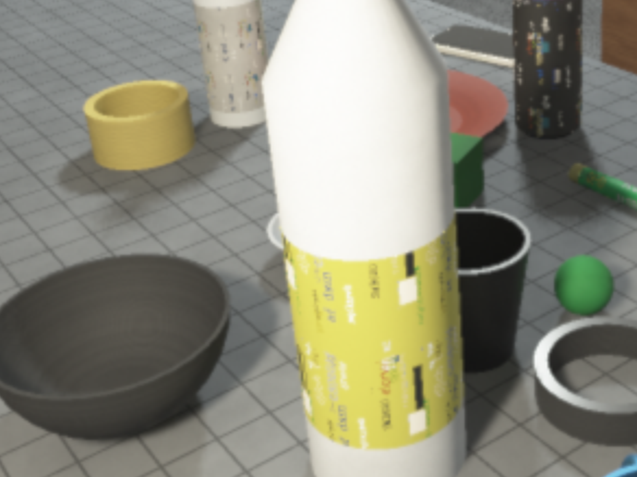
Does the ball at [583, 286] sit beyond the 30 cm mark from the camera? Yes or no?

yes

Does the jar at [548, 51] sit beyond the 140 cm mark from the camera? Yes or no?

no

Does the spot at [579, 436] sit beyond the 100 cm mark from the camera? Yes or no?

no

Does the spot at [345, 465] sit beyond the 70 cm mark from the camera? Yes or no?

no

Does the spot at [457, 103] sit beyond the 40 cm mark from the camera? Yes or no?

yes

